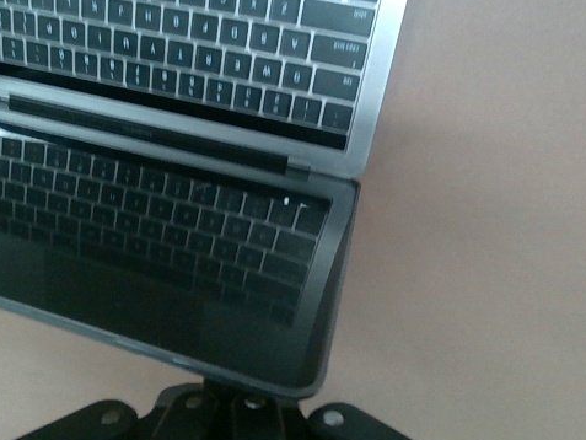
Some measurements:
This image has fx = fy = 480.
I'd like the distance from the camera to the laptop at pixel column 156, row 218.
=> ~203 mm.
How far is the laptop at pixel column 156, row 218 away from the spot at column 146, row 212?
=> ~7 mm.
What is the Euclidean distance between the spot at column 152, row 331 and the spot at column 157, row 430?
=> ~32 mm.
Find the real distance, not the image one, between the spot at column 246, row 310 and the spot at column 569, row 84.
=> ~229 mm.
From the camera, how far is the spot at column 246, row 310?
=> ~152 mm.
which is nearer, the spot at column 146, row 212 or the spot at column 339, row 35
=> The spot at column 146, row 212.
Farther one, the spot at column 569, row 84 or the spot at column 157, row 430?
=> The spot at column 569, row 84.
